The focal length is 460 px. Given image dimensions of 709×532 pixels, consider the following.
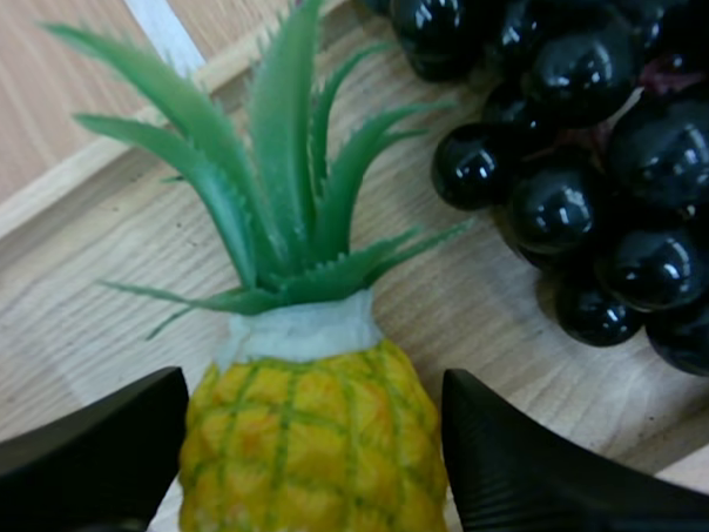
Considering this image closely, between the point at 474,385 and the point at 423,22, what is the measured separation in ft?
0.264

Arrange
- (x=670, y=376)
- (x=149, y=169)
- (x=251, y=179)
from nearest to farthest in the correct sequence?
1. (x=251, y=179)
2. (x=670, y=376)
3. (x=149, y=169)

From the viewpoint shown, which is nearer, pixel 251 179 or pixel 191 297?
pixel 251 179

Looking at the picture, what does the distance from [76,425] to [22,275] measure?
93mm

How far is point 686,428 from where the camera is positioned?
0.118m

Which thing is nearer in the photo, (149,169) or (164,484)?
(164,484)

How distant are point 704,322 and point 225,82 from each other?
129mm

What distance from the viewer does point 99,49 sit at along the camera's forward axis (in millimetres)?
77

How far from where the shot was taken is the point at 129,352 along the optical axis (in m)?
0.143

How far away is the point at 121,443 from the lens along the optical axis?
87mm

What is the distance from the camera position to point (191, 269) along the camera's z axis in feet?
0.462

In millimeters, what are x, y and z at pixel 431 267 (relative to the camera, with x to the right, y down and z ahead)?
(22, 0, 131)

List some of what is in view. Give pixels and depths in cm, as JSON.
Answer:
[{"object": "pineapple", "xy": [310, 450], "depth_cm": 7.9}, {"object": "grapes", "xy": [598, 155], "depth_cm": 8.9}, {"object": "tray boards", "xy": [492, 309], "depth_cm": 12.9}]

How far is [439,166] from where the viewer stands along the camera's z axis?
4.16 inches

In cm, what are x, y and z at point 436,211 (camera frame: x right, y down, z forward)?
(2.4, -1.6, 13.1)

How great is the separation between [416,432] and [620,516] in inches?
1.70

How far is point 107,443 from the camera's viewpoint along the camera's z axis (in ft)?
0.269

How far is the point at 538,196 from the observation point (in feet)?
0.298
